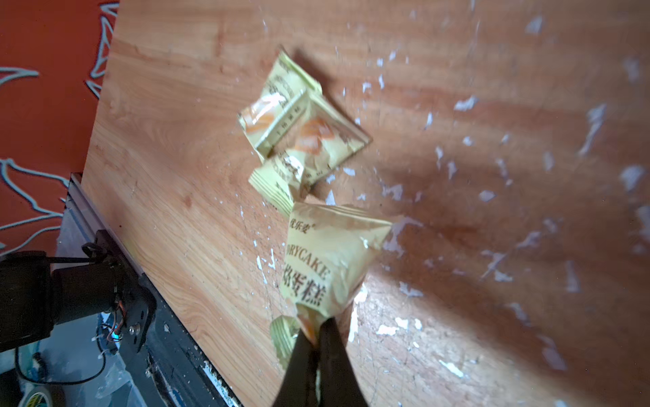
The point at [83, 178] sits 0.437 m from the camera.
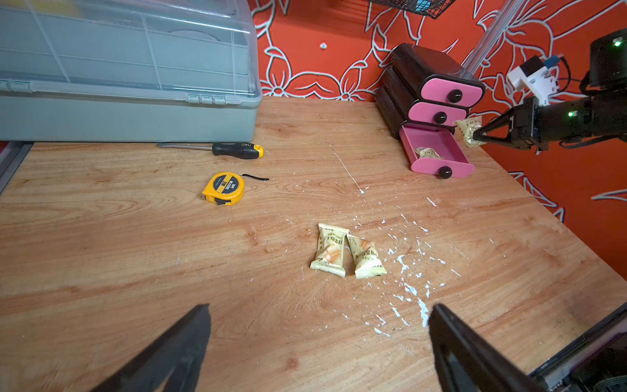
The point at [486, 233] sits 0.478 m from the camera.
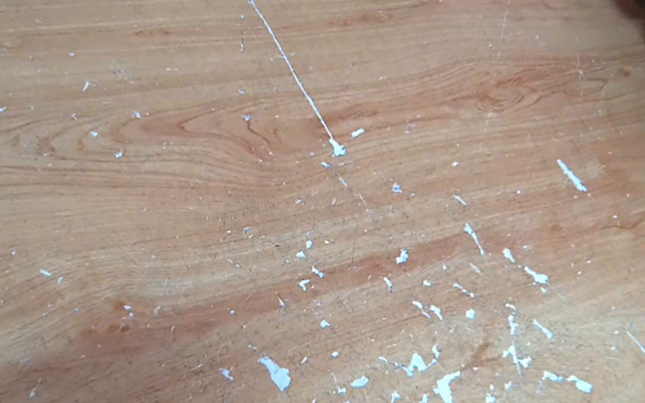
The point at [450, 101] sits 0.392 m from the camera.
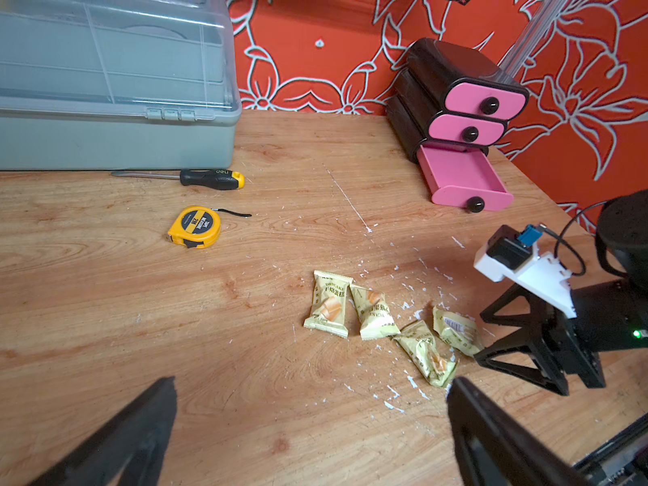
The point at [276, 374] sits 0.297 m from the camera.
